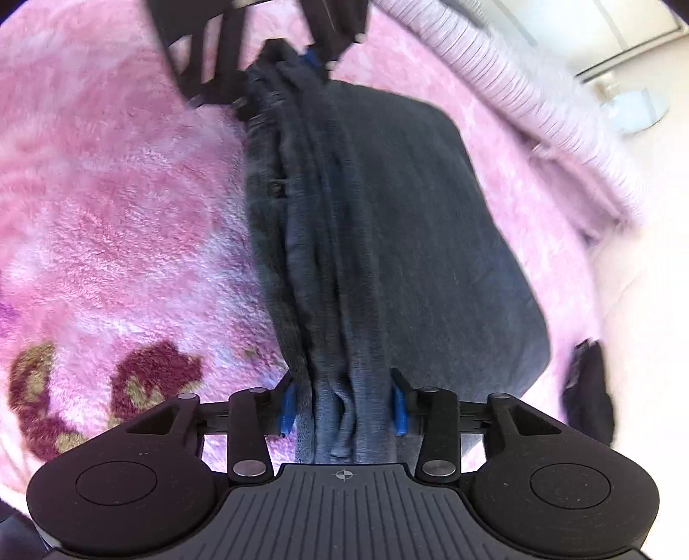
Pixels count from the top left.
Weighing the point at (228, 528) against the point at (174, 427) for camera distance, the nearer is the point at (228, 528).
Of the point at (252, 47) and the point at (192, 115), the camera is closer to the point at (192, 115).
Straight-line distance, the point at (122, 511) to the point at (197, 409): 4.2cm.
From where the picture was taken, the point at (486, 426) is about 8.1cm away.
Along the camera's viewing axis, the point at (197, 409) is 7.7cm out.
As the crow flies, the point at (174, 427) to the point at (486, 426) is 8.3cm.
